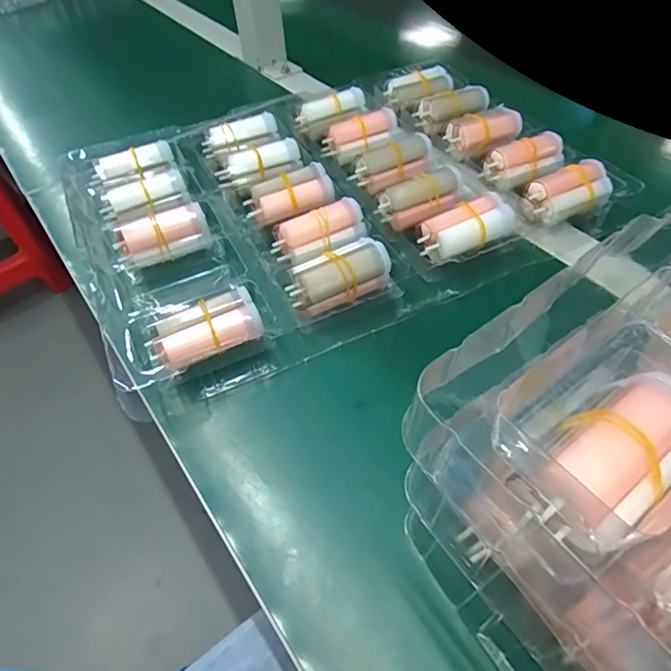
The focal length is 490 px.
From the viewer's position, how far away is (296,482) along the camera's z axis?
0.879 feet

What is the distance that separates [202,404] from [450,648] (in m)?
0.178

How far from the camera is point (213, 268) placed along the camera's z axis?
371 millimetres

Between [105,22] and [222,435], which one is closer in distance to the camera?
[222,435]

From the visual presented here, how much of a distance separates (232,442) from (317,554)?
0.078 metres

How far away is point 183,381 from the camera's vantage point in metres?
0.296

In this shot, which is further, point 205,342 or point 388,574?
point 205,342

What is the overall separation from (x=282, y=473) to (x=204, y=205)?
8.60 inches

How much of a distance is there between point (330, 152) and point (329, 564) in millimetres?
339

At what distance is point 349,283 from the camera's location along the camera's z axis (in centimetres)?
31.7

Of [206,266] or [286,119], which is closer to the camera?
[206,266]

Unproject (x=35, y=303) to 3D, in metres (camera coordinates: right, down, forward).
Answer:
(-0.627, -0.067, 1.022)

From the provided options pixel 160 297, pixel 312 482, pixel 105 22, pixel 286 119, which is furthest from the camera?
pixel 105 22

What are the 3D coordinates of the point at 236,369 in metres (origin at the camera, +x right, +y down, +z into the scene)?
(-0.062, 0.021, 0.303)

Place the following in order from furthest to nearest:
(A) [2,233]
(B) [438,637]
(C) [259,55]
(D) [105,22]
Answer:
(A) [2,233] → (D) [105,22] → (C) [259,55] → (B) [438,637]

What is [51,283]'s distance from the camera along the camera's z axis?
40.46 inches

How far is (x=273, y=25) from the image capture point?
1.803 feet

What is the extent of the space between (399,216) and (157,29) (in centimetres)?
81.5

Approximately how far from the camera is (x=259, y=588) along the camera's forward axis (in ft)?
0.761

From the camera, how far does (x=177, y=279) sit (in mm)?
367

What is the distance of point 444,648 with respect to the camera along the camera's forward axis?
0.695ft

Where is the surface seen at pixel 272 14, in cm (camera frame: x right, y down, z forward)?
(-7.0, -35.6, 54.2)

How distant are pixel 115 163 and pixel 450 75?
333 mm
